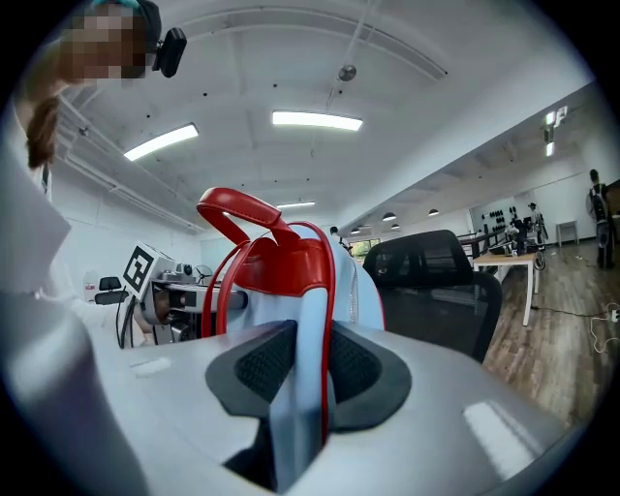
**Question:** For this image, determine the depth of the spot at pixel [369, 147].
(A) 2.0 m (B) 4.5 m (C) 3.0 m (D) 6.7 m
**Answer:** C

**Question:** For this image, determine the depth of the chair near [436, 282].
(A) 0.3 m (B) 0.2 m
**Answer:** A

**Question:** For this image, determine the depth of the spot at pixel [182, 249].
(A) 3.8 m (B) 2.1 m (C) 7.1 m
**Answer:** A

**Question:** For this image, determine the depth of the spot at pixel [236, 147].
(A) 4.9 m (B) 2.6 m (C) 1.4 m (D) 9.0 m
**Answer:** B

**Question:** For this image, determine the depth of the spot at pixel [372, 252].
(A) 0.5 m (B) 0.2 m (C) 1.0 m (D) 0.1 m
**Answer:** A

